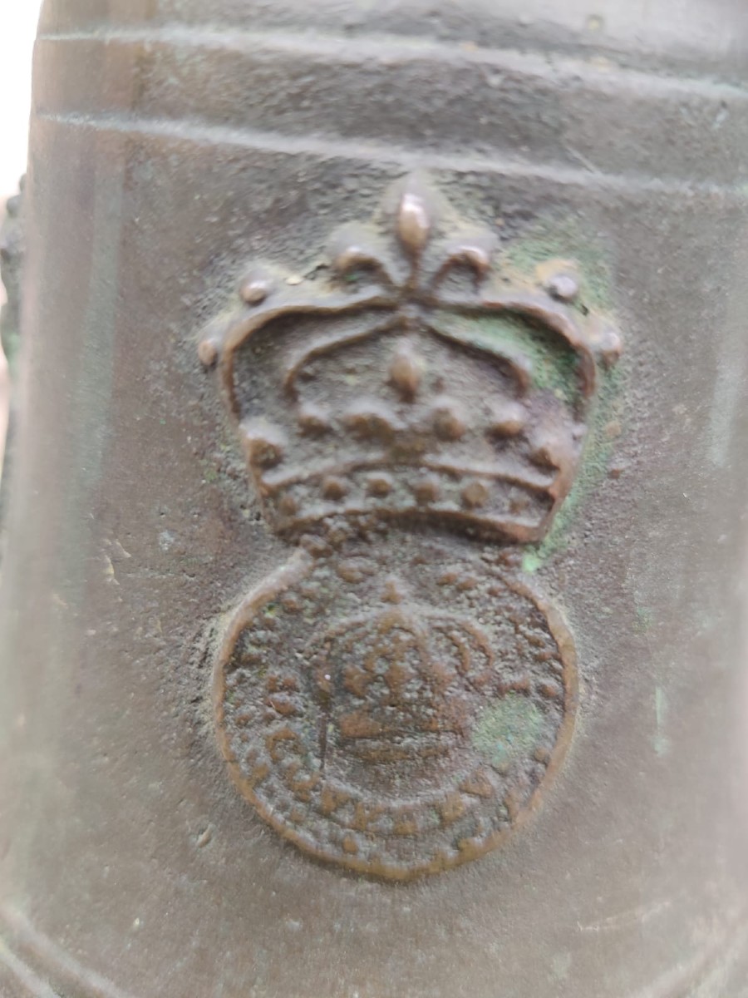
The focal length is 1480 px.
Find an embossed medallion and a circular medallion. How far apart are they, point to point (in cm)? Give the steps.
Embossed medallion: pixel (404, 537), depth ≈ 13.8 cm
Circular medallion: pixel (393, 704), depth ≈ 13.9 cm
Offset in the image plane ≈ 1.6 cm
Depth offset = 13.9 − 13.8 = 0.1 cm
Straight-line distance = √(offset in the image plane² + depth offset²) = √(1.6² + 0.1²) = 1.6 cm
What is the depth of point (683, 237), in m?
0.14
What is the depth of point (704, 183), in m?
0.14
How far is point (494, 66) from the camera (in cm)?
13.2
